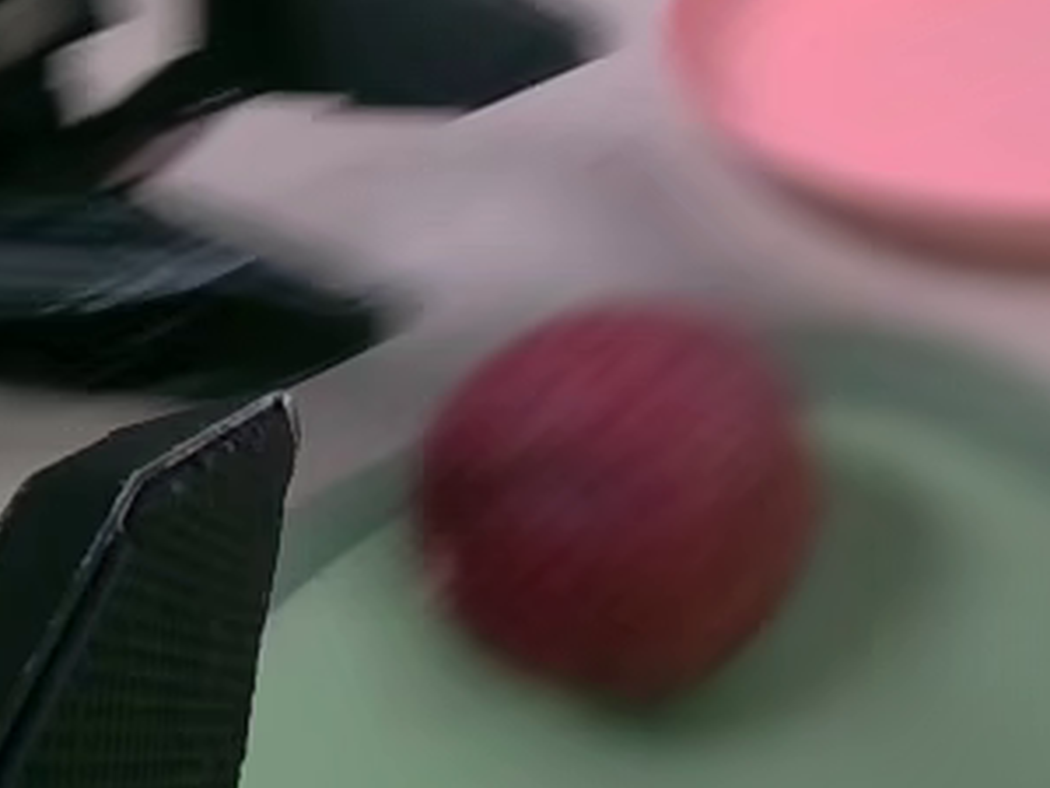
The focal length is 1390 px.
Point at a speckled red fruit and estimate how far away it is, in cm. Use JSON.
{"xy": [621, 488], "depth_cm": 19.0}
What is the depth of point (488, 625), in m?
0.199
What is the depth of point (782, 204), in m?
0.325
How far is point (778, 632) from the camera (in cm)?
22.5
